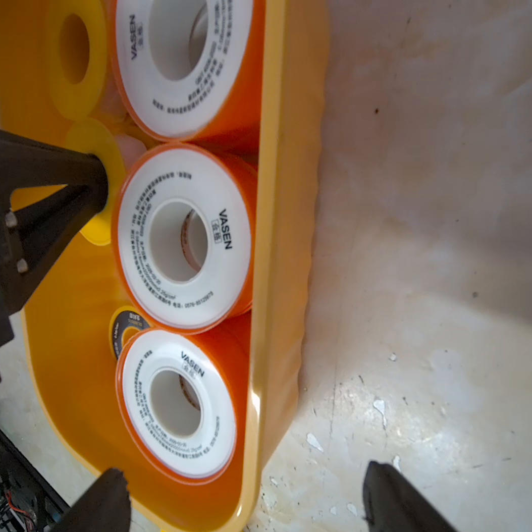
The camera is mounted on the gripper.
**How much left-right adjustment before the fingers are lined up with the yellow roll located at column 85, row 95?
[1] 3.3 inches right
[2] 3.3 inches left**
[2] 3.3 inches left

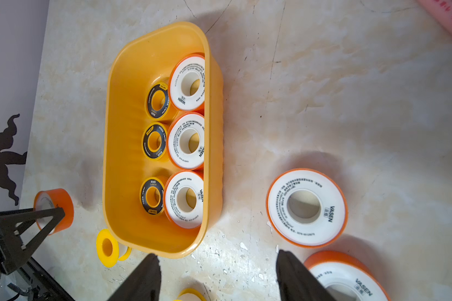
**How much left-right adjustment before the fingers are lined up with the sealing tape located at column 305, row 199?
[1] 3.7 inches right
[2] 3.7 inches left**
[1] 3.7 inches right

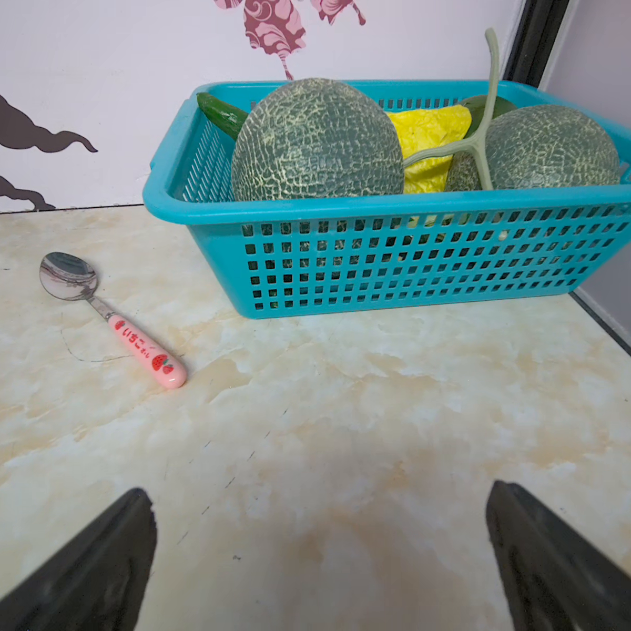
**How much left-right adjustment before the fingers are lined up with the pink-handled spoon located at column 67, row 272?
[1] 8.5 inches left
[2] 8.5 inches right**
[1] 8.5 inches left

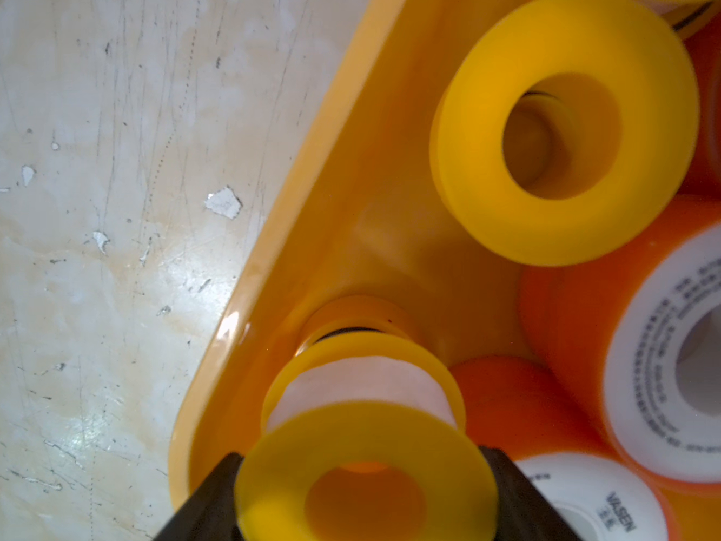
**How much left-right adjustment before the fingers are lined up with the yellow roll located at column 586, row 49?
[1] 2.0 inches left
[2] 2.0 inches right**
[2] 2.0 inches right

